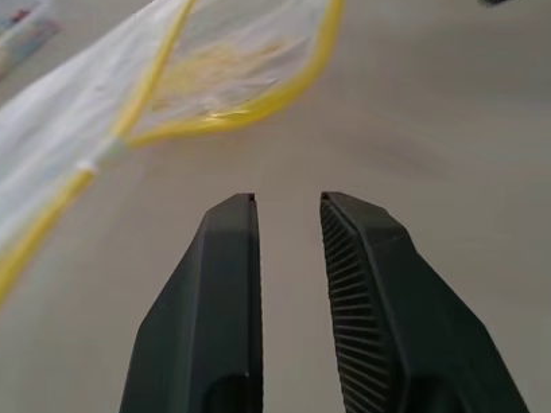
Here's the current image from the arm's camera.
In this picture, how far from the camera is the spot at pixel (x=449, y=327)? 2.6 inches.
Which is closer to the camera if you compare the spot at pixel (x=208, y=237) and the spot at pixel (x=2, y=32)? The spot at pixel (x=208, y=237).
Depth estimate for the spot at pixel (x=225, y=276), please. 2.7 inches.
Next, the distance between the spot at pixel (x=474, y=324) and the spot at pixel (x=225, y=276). 1.2 inches.
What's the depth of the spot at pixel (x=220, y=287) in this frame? 2.6 inches.
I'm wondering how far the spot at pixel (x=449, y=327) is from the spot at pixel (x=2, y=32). 20.6 inches.
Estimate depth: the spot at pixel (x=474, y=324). 2.6 inches.
